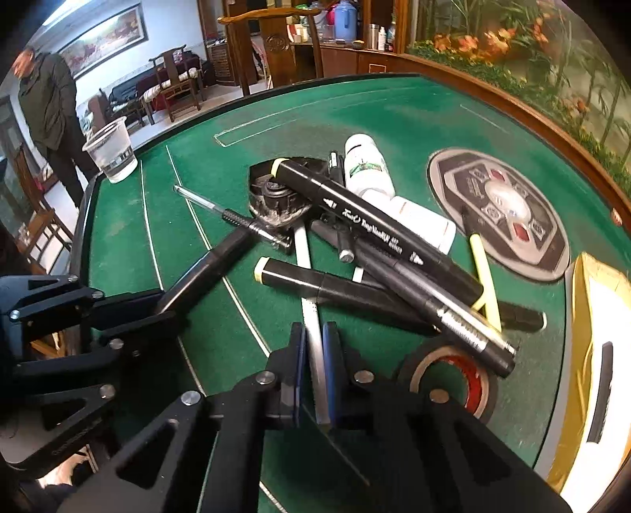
**Question:** Which one is deeper in the image, the spot at x=401, y=244 or the spot at x=323, y=91? Answer in a sentence.
**Answer:** The spot at x=323, y=91 is the farther one.

**Question:** Depth reading at the spot at x=171, y=105 in mm? Tell me briefly.
**Answer:** Somewhere near 2268 millimeters.

**Question:** From the camera, how far is the spot at x=326, y=431 in mm? Tell me briefly.
**Answer:** Depth: 99 millimeters.

**Question:** what is distance of the spot at x=139, y=381 to the camera
[mm] Tell me briefly.
**Answer:** Looks like 109 millimeters.

**Question:** How far is the spot at x=374, y=188 from where the picture was taken in mm? Tell me briefly.
**Answer:** Roughly 149 millimeters from the viewpoint.

**Question:** Determine the distance from the spot at x=171, y=105 to the spot at x=490, y=221. [mm] Answer in a sentence.
**Answer:** It's about 3598 millimeters.

**Question:** Depth estimate for the spot at x=490, y=221, please. [mm] Tell me briefly.
**Answer:** 168 millimeters or so.

